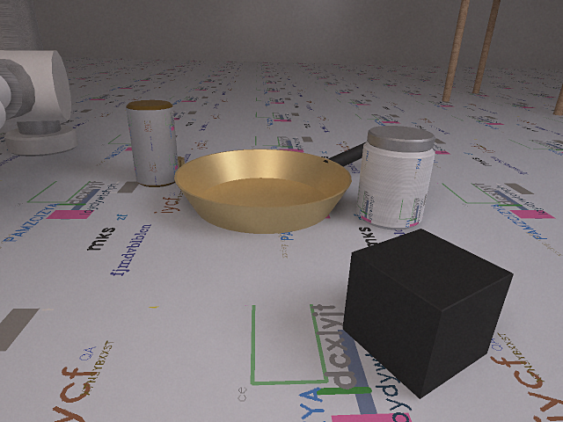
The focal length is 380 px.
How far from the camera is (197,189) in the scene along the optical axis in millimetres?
551

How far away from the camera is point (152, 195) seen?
1.827 feet

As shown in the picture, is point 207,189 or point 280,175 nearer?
point 207,189

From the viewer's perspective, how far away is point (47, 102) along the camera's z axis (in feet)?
1.63

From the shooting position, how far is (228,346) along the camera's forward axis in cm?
29.1

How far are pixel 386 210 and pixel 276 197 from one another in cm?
16.3

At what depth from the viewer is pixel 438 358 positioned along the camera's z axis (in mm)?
244

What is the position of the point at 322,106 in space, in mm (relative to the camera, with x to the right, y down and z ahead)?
(141, -359, 1312)

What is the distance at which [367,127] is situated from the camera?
102.1cm

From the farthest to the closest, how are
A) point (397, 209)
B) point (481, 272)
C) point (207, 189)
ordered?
point (207, 189) → point (397, 209) → point (481, 272)

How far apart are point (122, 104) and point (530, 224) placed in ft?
3.91

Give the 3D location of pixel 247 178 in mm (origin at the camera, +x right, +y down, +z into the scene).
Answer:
(-55, -52, 621)

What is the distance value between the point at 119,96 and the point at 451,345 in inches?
57.04

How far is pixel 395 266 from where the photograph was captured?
0.26 metres

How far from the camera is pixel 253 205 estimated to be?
525mm

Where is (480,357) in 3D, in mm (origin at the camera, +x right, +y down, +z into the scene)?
(149, 110, 286)

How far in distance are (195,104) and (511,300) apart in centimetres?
115.4

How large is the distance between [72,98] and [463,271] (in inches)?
56.94

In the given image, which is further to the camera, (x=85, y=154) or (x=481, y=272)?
(x=85, y=154)

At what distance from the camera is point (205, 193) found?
0.56 m

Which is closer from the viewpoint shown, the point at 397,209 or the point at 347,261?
the point at 347,261

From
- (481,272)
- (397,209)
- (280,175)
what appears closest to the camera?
(481,272)

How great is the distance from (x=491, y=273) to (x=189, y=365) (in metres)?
0.22
